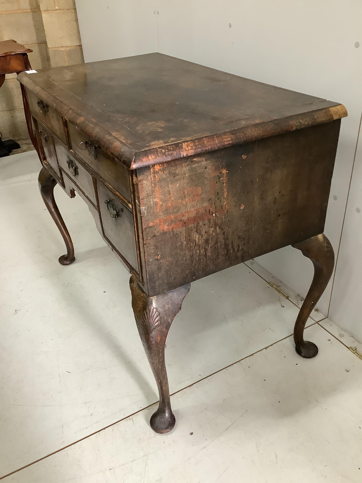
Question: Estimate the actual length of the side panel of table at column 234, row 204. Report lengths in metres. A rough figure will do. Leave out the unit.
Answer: 0.6

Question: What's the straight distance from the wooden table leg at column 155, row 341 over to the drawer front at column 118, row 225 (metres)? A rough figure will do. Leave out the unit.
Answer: 0.3

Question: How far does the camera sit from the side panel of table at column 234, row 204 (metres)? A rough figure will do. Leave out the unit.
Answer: 1.7

